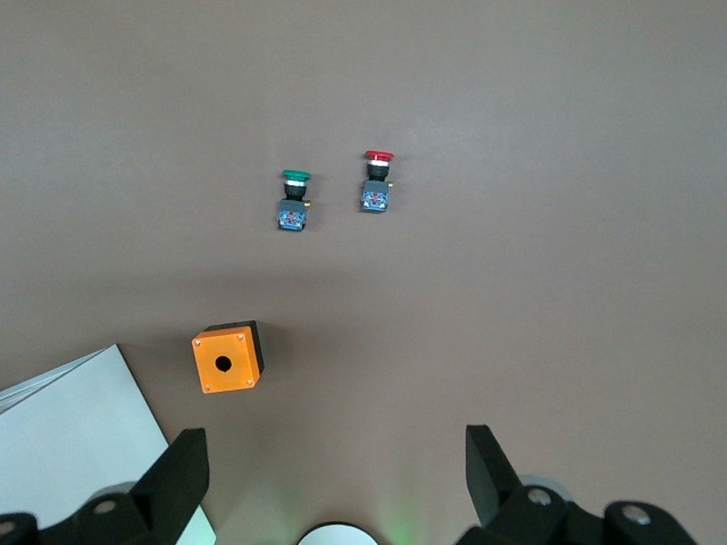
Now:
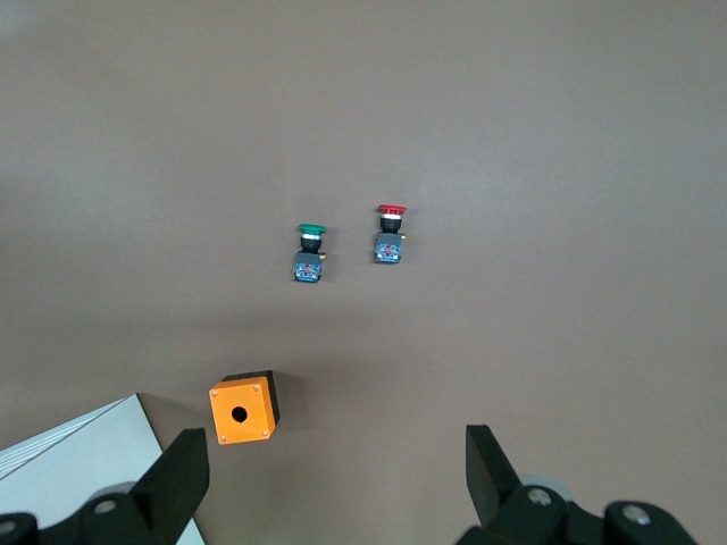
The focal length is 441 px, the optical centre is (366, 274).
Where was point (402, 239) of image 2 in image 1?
[389, 186]
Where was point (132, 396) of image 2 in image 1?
[112, 347]
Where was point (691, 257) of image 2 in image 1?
[675, 210]
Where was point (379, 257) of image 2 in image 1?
[366, 205]
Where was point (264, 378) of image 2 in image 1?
[247, 328]
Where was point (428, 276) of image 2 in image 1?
[415, 226]
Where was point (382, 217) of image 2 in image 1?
[369, 164]
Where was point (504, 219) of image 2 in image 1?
[494, 169]
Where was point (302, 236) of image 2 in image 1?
[286, 183]
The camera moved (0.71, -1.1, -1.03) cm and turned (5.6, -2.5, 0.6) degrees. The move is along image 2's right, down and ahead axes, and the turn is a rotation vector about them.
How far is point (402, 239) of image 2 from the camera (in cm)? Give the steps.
Same point in image 1: (389, 186)
Lens distortion: small
Without the rotation = (389, 186) rotated by (-5.6, 2.5, -0.6) degrees = (407, 230)
Shift in y = 230 - 239 = -9 px, too small to triangulate
Depth ≈ 62.7 cm
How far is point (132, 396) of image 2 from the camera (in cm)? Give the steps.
Same point in image 1: (112, 347)
Lens distortion: small
Without the rotation = (112, 347) rotated by (-5.6, 2.5, -0.6) degrees = (133, 392)
Shift in y = 392 - 396 = -4 px, too small to triangulate
Depth ≈ 64.9 cm
